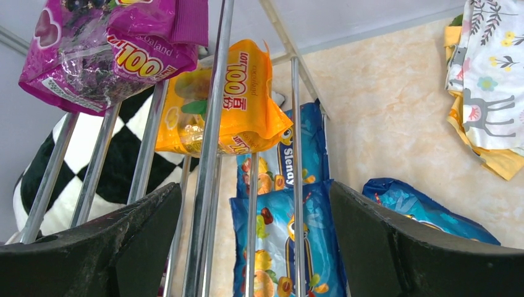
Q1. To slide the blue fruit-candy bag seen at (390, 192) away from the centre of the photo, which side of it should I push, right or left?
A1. left

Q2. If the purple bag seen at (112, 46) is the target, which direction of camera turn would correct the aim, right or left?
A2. left

